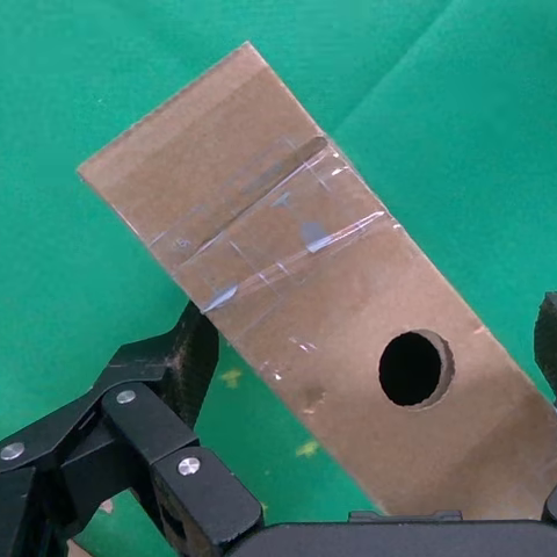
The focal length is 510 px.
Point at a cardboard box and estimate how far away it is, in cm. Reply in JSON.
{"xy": [258, 217], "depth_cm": 13.2}
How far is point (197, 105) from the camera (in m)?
0.13
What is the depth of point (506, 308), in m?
0.39
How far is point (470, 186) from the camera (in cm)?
38.3
